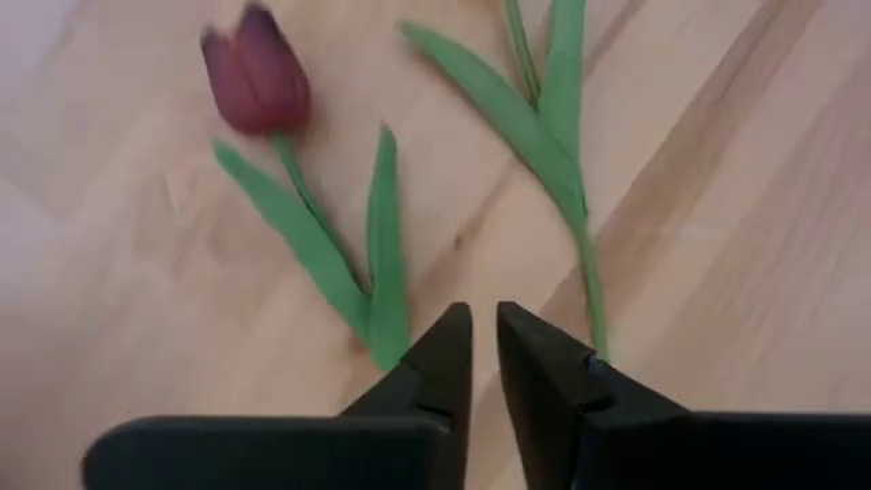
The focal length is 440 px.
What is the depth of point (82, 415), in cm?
18.6
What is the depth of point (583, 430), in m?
0.056
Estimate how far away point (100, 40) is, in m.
0.190
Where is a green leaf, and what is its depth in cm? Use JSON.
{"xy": [279, 206], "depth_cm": 17.5}
